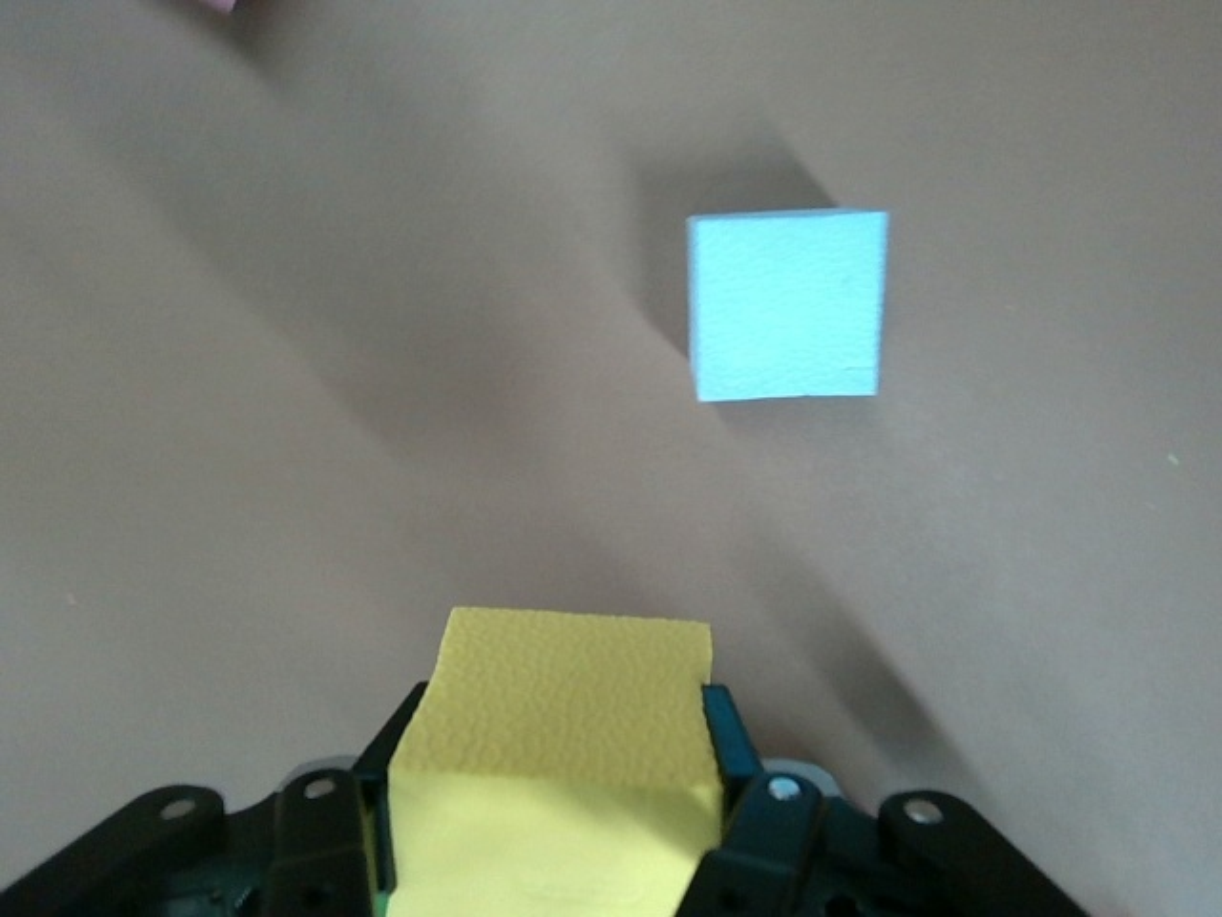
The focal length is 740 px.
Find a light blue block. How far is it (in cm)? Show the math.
Position in the image: (787, 285)
Opposite edges: (689, 306), (880, 303)
Size in the image = √((880 − 689)² + (306 − 303)²) = 191 px
Actual size ≈ 6.2 cm
Distance = focal length × actual size ÷ size in the image = 740 × 6.2 ÷ 191 = 24.0 cm
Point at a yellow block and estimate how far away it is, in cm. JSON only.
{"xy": [558, 788], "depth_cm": 11.4}
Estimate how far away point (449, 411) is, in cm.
32.1
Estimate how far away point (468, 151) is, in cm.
28.6
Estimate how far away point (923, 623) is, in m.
0.346
